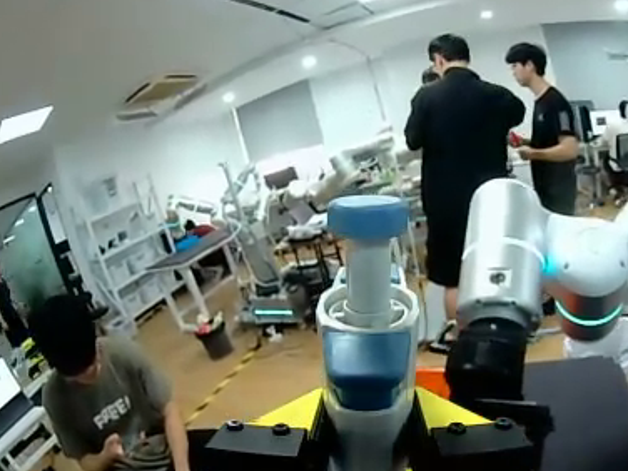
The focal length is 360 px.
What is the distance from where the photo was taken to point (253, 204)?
3.616 metres

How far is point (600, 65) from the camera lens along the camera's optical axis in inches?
131.10

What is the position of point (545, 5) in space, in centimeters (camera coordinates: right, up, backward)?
(253.1, 278.3, -282.6)

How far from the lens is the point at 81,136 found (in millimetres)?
3911

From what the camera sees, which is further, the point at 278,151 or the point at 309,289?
the point at 278,151

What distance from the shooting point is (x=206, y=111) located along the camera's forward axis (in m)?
5.706

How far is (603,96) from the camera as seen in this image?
3.452m

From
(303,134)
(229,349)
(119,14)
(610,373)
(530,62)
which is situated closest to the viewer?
(610,373)

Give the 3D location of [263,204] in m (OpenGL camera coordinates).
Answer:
(-0.489, 0.295, -3.366)

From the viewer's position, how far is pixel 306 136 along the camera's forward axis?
19.235 feet

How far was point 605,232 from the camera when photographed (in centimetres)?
29.0

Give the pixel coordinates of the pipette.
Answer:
[366,343]

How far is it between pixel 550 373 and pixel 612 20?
18.091ft

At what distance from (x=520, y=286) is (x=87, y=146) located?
5.139m

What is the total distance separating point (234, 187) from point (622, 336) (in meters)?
3.118

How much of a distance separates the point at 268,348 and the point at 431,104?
82.54 inches

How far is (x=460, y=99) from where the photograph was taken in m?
1.280

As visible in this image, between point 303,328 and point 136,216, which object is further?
point 136,216
